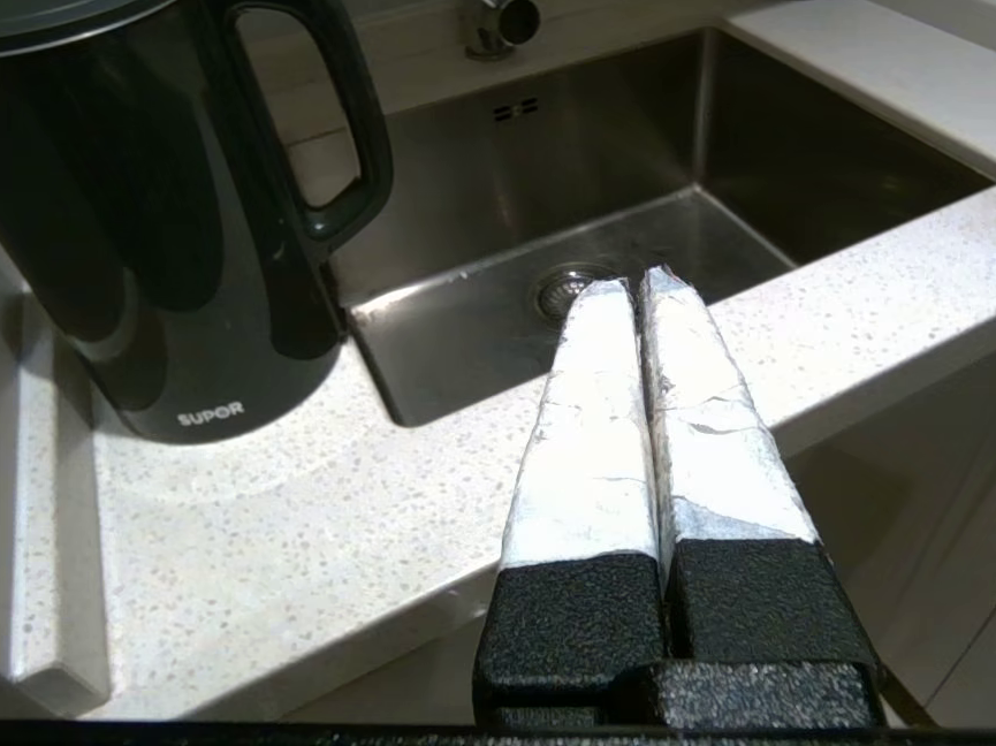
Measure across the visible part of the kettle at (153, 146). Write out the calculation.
Actual size ≈ 18.6 cm
Opposite edges: (11, 258), (341, 1)
Size in the image = √((341 - 11)² + (258 - 1)²) = 418 px
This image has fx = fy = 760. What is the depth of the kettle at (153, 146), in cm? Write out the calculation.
Depth = focal length × actual size / size in the image = 760 × 18.6 / 418 = 33.8 cm
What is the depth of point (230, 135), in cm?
34.5
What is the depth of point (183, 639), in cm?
33.0
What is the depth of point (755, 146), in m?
0.840
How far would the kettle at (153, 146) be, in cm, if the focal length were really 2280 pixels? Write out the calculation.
Depth = focal length × actual size / size in the image = 2280 × 18.6 / 418 = 101.5 cm
